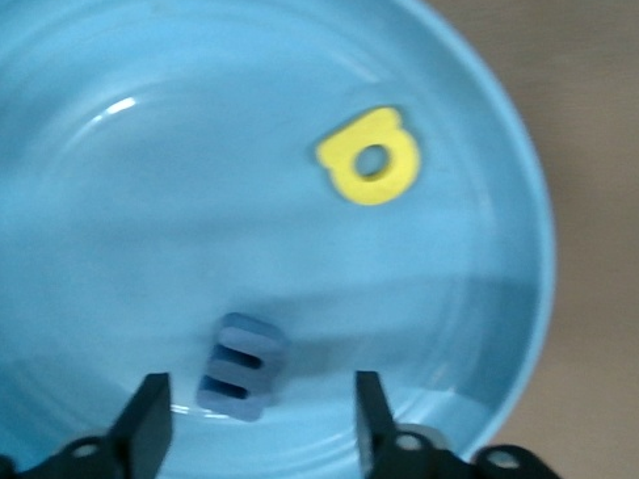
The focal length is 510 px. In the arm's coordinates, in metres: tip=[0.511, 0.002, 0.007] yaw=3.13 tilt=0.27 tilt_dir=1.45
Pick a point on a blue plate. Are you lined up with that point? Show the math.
Blue plate: pixel (103, 113)
Where the gripper would land: (265, 383)
Gap right in the picture ≈ -0.043 m
Gap up in the picture ≈ 0.091 m
Picture right, in the arm's axes = (cos(yaw), sin(yaw)) = (cos(3.13), sin(3.13)) = (-1.000, 0.012)
Picture up, in the arm's axes = (-sin(yaw), cos(yaw)) = (-0.012, -1.000)
Move = gap right · picture right + gap up · picture up = -0.043 · (-1.000, 0.012) + 0.091 · (-0.012, -1.000) = (0.042, -0.092) m
Target = tip + move = (0.511, 0.002) + (0.042, -0.092) = (0.553, -0.090) m
Distance to move = √(0.042² + (-0.092)²) = 0.101 m
Lined up (within 0.02 m)? 0.101 ≥ 0.02, so no
